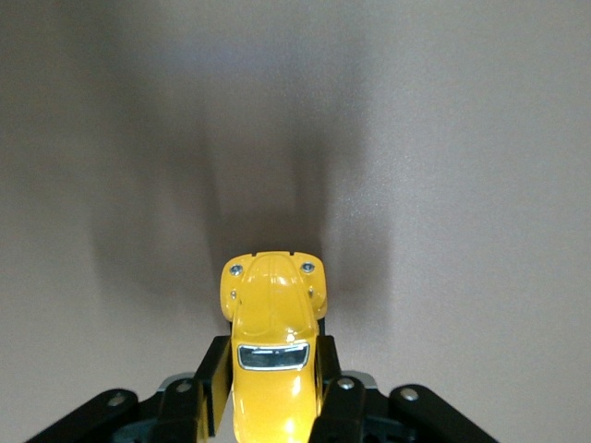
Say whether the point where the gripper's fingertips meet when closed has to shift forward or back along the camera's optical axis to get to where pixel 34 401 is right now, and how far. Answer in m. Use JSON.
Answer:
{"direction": "forward", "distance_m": 0.019}

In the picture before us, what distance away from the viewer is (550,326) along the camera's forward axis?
0.173 m

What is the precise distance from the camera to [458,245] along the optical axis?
0.540 ft

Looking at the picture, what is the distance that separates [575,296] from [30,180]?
0.849 ft

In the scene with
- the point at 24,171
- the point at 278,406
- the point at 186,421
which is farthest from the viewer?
the point at 24,171

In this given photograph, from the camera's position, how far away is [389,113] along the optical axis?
15.2 cm

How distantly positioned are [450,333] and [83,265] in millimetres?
179

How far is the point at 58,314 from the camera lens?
17.2 centimetres

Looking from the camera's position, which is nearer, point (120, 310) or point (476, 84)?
point (476, 84)

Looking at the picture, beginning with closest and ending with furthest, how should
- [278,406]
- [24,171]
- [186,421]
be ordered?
[186,421]
[278,406]
[24,171]

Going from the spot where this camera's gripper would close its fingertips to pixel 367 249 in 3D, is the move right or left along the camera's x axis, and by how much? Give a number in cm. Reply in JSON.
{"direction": "right", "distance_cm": 4.3}

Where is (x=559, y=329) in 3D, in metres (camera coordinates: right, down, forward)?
(0.128, 0.052, 0.173)

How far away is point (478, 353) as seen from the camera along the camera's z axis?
0.176 metres

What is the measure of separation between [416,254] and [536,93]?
8.5cm

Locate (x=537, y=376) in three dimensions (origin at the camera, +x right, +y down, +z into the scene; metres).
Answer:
(0.121, 0.078, 0.179)

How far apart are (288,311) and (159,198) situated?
0.077 meters

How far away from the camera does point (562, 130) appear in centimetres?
15.3

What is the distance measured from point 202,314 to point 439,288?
11.4 centimetres

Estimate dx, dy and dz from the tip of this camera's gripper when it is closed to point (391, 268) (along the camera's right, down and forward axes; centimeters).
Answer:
(5.5, -3.9, 0.3)

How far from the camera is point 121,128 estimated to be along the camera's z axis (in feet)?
0.506

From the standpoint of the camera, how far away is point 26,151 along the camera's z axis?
15.6 cm

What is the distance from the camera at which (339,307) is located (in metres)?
0.171

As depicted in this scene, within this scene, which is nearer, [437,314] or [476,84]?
[476,84]

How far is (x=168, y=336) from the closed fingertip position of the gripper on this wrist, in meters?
0.054

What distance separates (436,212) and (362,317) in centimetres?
6.0

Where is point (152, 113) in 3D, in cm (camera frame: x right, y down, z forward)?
(-6.2, -4.7, 15.3)

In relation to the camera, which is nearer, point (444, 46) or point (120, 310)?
point (444, 46)
